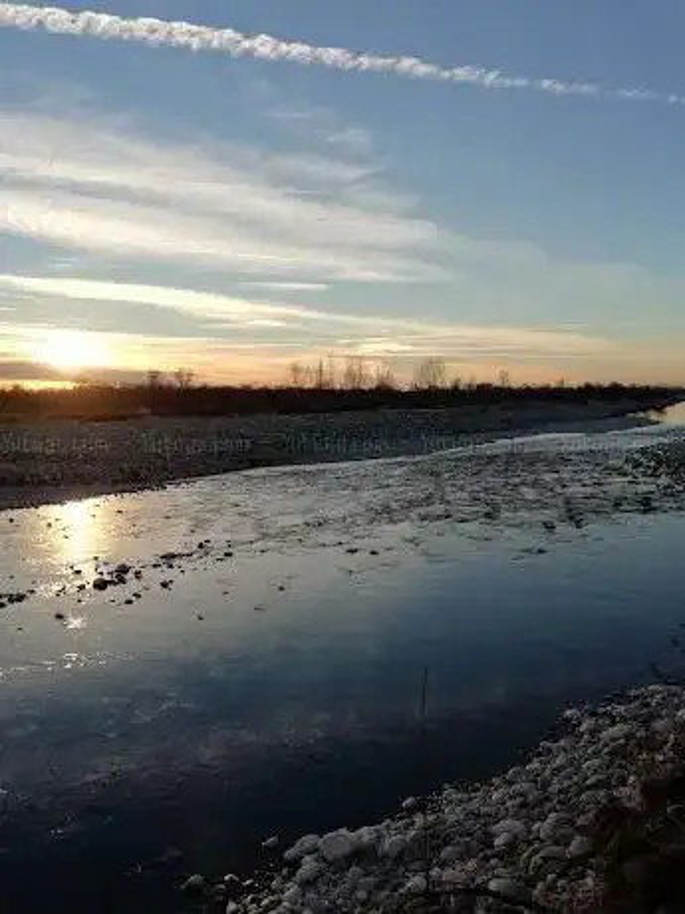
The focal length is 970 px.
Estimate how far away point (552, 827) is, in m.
8.398
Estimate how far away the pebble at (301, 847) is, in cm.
876.6
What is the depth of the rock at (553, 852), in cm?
779.7
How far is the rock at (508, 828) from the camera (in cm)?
858.6
